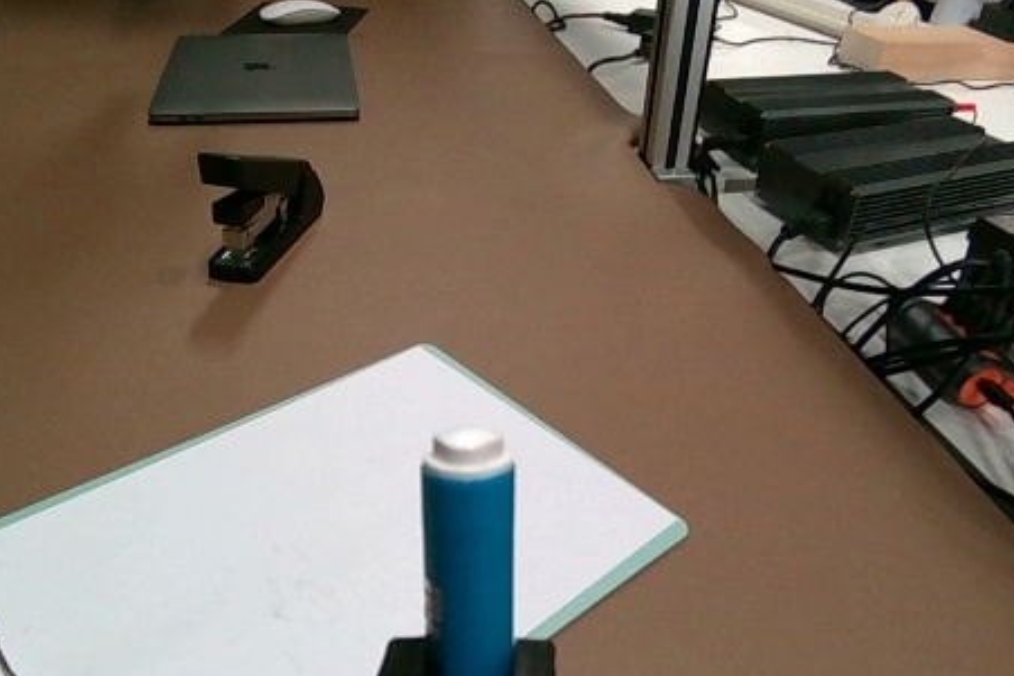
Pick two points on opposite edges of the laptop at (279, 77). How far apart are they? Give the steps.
Physical span ≈ 21.3 cm
Endpoints: (159, 81), (354, 75)
Span in pixels = √((354 − 159)² + (81 − 75)²) = 195 px
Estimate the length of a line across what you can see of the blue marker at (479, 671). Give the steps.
Physical span ≈ 1.4 cm
Endpoints: (434, 671), (512, 671)
Span in pixels = 512 − 434 = 78 px
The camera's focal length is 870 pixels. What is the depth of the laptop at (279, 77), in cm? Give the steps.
Depth = focal length × physical span ÷ span in pixels = 870 × 21.3 ÷ 195 = 95.0 cm
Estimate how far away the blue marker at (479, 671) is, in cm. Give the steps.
Depth = focal length × physical span ÷ span in pixels = 870 × 1.4 ÷ 78 = 15.6 cm
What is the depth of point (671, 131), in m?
0.809
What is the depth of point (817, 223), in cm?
73.4
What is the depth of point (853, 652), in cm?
38.2
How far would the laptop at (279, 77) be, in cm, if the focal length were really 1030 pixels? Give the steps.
Depth = focal length × physical span ÷ span in pixels = 1030 × 21.3 ÷ 195 = 112.5 cm
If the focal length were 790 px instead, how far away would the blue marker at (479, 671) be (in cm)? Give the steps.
Depth = focal length × physical span ÷ span in pixels = 790 × 1.4 ÷ 78 = 14.2 cm
